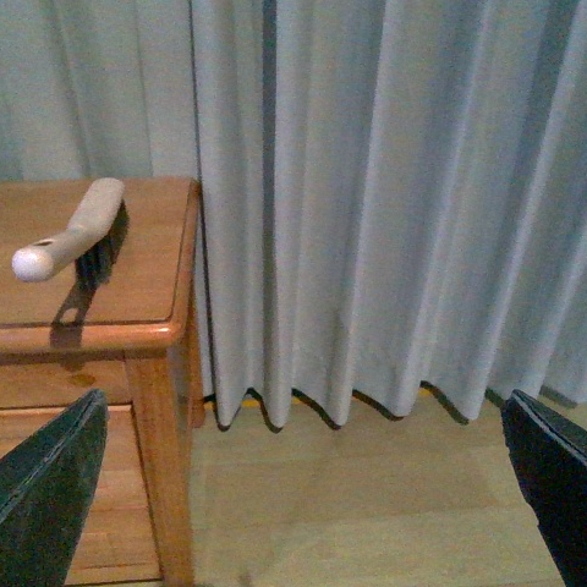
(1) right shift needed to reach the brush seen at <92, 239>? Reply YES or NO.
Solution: NO
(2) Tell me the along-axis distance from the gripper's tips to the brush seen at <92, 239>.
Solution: In the gripper's forward direction, the gap from the tips to the brush seen at <92, 239> measures 300 mm.
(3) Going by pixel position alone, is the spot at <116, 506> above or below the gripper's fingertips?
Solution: The spot at <116, 506> appears below the gripper's fingertips in the image.
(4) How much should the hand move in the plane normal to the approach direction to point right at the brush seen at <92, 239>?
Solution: In the end effector's frame, pointing the fingers straight at the brush seen at <92, 239> calls for a shift of 151 mm to the left and 90 mm down.
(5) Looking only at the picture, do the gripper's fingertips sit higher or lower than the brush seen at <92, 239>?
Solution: In the picture, the gripper's fingertips appear lower than the brush seen at <92, 239>.
